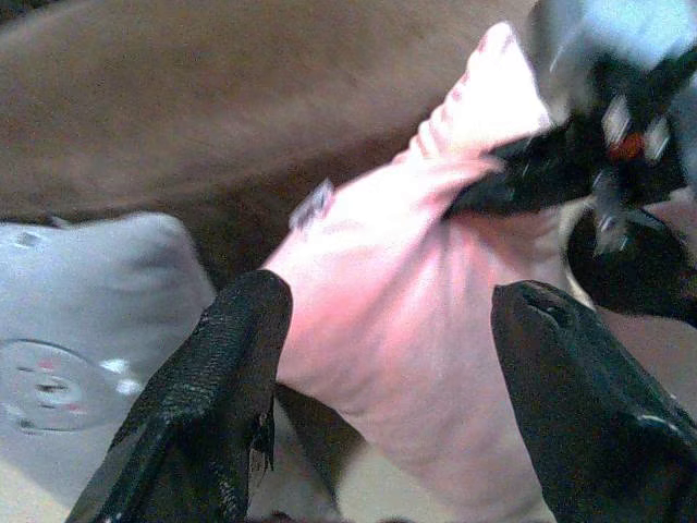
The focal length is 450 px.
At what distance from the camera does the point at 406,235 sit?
0.858 ft

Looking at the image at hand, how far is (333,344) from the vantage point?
25.6 centimetres

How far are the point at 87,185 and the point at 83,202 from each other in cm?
1.4

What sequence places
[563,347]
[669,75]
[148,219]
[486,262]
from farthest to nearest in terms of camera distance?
[486,262]
[148,219]
[669,75]
[563,347]

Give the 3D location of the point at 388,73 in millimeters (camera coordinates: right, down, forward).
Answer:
(26, -134, 315)

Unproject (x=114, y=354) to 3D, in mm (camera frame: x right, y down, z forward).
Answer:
(-137, 54, 254)

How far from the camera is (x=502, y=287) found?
0.342 feet

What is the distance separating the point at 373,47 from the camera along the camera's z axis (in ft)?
1.051

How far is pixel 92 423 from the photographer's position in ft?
0.880

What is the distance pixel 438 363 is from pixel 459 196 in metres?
0.115

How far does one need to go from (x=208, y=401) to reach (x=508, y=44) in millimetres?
290

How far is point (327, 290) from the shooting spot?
0.790ft

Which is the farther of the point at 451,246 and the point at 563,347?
the point at 451,246

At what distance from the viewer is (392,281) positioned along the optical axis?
0.268 meters

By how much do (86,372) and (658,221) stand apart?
363mm

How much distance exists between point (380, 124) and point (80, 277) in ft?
0.707

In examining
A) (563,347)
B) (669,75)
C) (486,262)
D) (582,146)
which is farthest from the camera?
(486,262)

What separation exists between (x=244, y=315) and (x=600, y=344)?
5.9cm

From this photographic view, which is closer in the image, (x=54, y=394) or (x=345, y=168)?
(x=54, y=394)

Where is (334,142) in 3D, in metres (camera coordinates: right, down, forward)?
(-0.012, -0.085, 0.315)

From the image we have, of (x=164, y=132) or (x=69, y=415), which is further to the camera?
(x=164, y=132)

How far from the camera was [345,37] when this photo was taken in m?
0.326

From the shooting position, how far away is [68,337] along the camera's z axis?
0.819 ft
